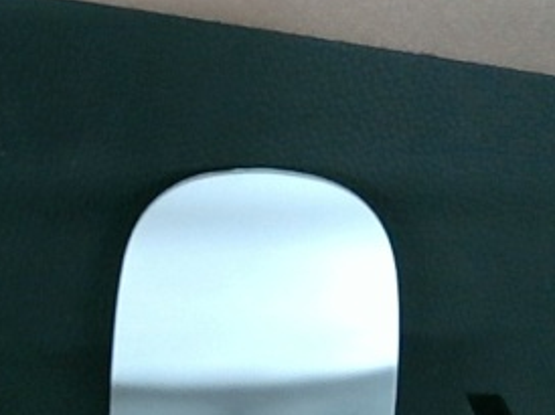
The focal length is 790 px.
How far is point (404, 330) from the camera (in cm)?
18.0
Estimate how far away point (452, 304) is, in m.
0.180
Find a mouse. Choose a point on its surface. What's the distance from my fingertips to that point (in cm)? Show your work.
Where the fingertips would meet: pixel (234, 412), depth: about 16.4 cm
Mouse: pixel (256, 379), depth: about 16.8 cm
Forward = object depth - fingertip depth = 16.8 - 16.4 = 0.4 cm
Right of the fingertips: about 0.4 cm
Down from the fingertips: about -0.6 cm
Distance = sqrt(forward^2 + right^2 + down^2) = sqrt(0.4^2 + 0.4^2 + (-0.6)^2) = 0.8 cm
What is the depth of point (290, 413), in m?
0.170
